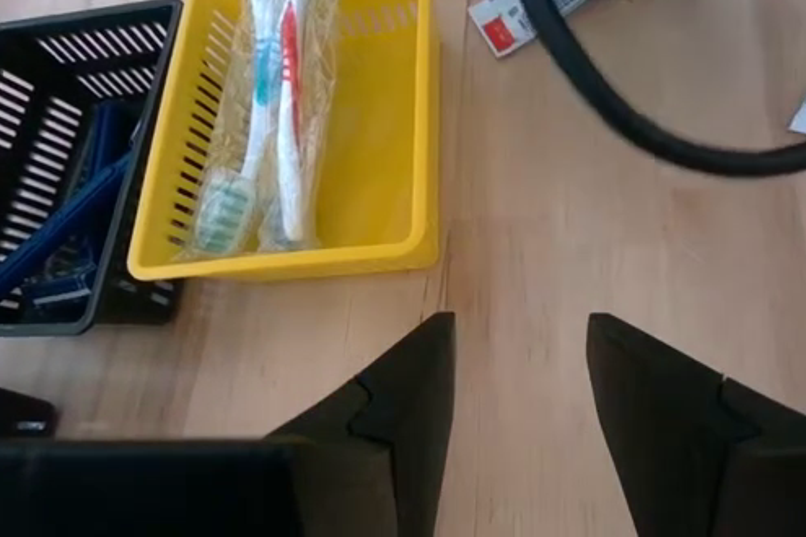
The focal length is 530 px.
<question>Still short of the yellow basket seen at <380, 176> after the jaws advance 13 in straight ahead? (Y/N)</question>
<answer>N</answer>
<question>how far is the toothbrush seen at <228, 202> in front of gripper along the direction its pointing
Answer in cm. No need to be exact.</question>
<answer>11 cm</answer>
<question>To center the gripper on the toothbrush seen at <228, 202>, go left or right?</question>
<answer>Left</answer>
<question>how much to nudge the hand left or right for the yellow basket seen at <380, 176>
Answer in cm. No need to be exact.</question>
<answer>Left 6 cm</answer>
